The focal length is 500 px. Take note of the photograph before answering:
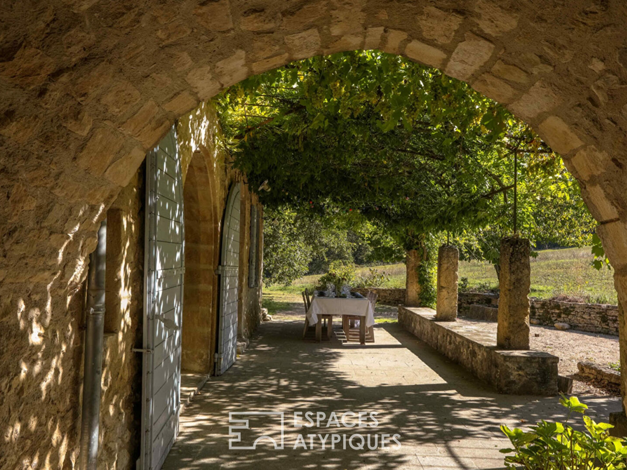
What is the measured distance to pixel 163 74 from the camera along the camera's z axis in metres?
1.72

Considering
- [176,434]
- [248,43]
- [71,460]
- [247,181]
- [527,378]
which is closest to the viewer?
[248,43]

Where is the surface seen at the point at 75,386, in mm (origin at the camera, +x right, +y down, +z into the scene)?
(-1088, 692, 2268)

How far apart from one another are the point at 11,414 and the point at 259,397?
150 inches

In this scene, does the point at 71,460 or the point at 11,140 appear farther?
the point at 71,460

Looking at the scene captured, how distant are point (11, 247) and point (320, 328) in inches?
314

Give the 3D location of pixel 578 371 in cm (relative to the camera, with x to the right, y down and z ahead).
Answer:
(387, 200, 721)

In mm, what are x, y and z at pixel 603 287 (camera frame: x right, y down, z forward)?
(8370, 1516, 14267)

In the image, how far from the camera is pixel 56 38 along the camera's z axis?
4.50ft

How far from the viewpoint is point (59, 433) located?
2.11m

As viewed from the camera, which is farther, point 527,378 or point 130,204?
point 527,378

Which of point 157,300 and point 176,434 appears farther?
point 176,434

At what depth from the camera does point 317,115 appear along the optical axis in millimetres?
4496

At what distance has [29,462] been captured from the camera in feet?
6.03

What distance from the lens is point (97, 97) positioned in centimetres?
160

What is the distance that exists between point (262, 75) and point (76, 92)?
2.10m

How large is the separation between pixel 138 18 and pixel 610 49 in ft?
4.59

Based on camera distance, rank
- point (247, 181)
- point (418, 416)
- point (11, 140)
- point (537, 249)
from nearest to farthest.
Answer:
1. point (11, 140)
2. point (418, 416)
3. point (247, 181)
4. point (537, 249)

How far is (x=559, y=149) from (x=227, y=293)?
5010 mm

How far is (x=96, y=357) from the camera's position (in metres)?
2.34

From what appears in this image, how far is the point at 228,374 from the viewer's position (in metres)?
6.27

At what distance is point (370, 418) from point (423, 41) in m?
3.79

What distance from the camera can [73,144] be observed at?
5.36 feet
